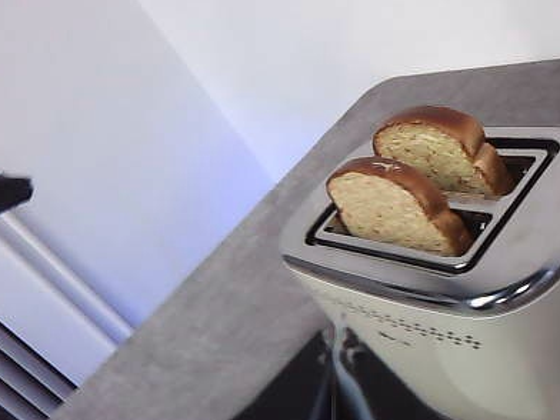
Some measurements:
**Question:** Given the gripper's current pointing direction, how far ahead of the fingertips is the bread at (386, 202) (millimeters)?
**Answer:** 307 millimeters

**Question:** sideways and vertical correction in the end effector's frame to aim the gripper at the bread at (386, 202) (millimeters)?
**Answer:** 34 millimeters to the right, 73 millimeters down

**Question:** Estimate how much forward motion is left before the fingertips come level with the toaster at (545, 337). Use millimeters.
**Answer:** 205 millimeters

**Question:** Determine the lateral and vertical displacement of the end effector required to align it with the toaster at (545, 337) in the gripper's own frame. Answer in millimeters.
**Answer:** 115 millimeters to the right, 116 millimeters down

